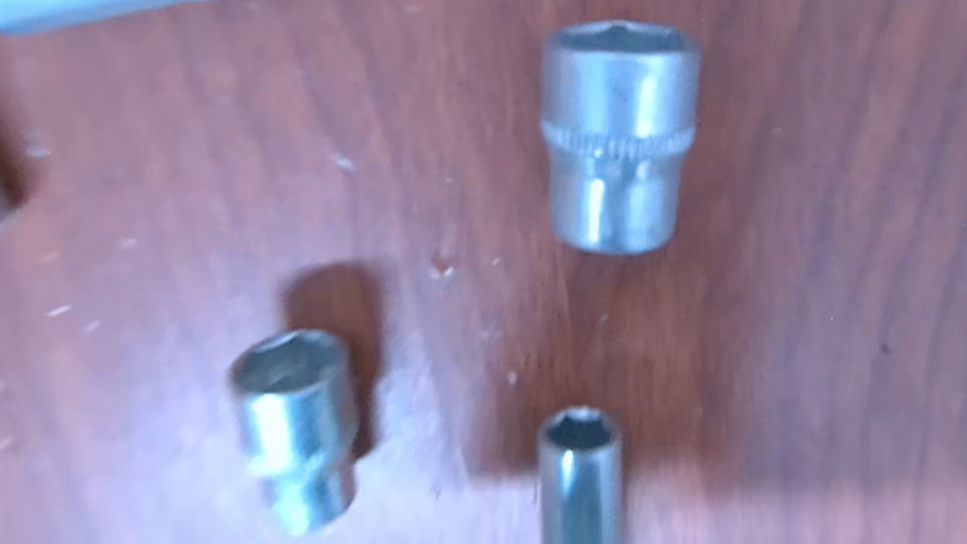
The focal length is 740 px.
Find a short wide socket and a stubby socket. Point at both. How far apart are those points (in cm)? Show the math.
Short wide socket: pixel (289, 379), depth ≈ 9.6 cm
Stubby socket: pixel (616, 71), depth ≈ 7.8 cm
Offset across the image ≈ 5.4 cm
Depth offset = 9.6 − 7.8 = 1.8 cm
Distance = √(offset across the image² + depth offset²) = √(5.4² + 1.8²) = 5.7 cm
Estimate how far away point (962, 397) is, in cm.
10.3
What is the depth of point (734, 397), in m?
0.105
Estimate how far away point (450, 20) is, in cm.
9.4
